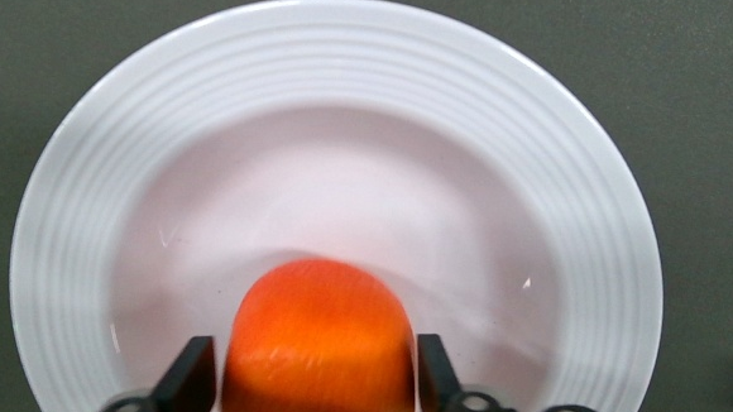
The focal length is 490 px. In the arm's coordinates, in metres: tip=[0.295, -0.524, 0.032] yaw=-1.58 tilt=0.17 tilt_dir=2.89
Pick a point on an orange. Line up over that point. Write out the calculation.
Orange: pixel (320, 369)
Where the gripper would land: (316, 377)
Offset right in the image ≈ 0.005 m
Offset up in the image ≈ 0.022 m
Image right, in the arm's axes = (cos(yaw), sin(yaw)) = (cos(-1.58), sin(-1.58)) = (-0.009, -1.000)
Image up, in the arm's axes = (-sin(yaw), cos(yaw)) = (1.000, -0.009)
Move = offset right · image right + offset up · image up = 0.005 · (-0.009, -1.000) + 0.022 · (1.000, -0.009) = (0.022, -0.005) m
Goal = tip + move = (0.295, -0.524) + (0.022, -0.005) = (0.317, -0.529) m
Distance to move = √(0.022² + (-0.005)²) = 0.023 m
Lined up to begin with (within 0.02 m)? 0.023 ≥ 0.02, so no
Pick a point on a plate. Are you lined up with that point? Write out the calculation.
Plate: pixel (320, 73)
Where the gripper would land: (316, 377)
Offset right in the image ≈ 0.003 m
Offset up in the image ≈ 0.099 m
Image right, in the arm's axes = (cos(yaw), sin(yaw)) = (cos(-1.58), sin(-1.58)) = (-0.009, -1.000)
Image up, in the arm's axes = (-sin(yaw), cos(yaw)) = (1.000, -0.009)
Move = offset right · image right + offset up · image up = 0.003 · (-0.009, -1.000) + 0.099 · (1.000, -0.009) = (0.099, -0.004) m
Goal = tip + move = (0.295, -0.524) + (0.099, -0.004) = (0.394, -0.528) m
Distance to move = √(0.099² + (-0.004)²) = 0.099 m
Lined up (within 0.02 m)? 0.099 ≥ 0.02, so no
